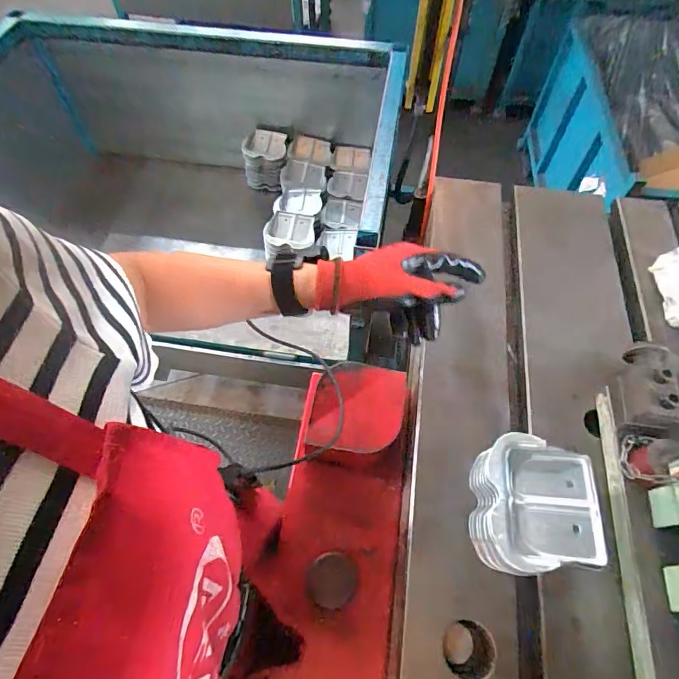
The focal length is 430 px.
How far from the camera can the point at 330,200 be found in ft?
3.708

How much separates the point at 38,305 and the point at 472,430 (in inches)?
19.35

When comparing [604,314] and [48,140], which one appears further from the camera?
[48,140]

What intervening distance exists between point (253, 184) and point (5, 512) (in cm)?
122.8

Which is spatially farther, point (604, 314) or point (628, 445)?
point (604, 314)

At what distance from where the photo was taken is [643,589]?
0.442 meters

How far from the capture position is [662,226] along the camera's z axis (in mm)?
655

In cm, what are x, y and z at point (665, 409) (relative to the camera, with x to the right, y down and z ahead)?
(34.6, 7.5, 46.2)

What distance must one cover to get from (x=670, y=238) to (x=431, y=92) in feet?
1.435

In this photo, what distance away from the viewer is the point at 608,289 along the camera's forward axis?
0.628 metres

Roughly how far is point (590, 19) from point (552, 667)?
217.2cm

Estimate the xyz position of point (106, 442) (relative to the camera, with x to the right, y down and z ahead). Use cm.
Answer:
(-11.5, 5.1, 21.4)

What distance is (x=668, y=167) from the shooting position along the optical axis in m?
1.694

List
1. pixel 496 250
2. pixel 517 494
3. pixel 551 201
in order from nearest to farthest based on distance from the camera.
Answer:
pixel 517 494, pixel 496 250, pixel 551 201

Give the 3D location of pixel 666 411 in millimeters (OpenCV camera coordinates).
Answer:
(348, 77, 462)

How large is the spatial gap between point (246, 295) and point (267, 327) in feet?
2.075

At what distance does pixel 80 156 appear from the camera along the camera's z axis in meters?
1.400

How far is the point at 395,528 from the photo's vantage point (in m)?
0.573

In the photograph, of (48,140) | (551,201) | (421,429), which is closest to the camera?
(421,429)

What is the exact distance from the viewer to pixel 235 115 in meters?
1.212

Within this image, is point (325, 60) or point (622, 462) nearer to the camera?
point (622, 462)

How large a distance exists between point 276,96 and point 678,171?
156.3cm

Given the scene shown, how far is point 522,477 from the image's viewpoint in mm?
444
